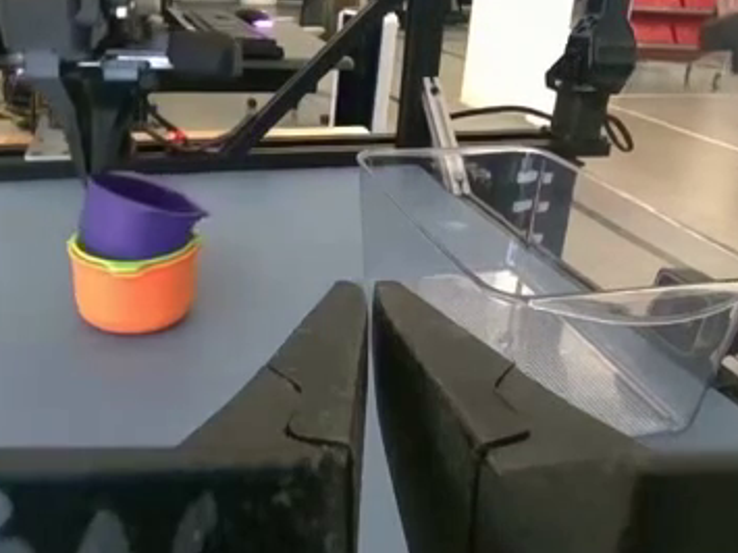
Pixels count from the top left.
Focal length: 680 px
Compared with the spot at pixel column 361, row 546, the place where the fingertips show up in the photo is higher.
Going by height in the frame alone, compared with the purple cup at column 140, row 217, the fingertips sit lower.
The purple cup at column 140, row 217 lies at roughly 41 cm from the camera.
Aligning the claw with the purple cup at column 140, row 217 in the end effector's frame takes 11 cm to the left and 10 cm down.
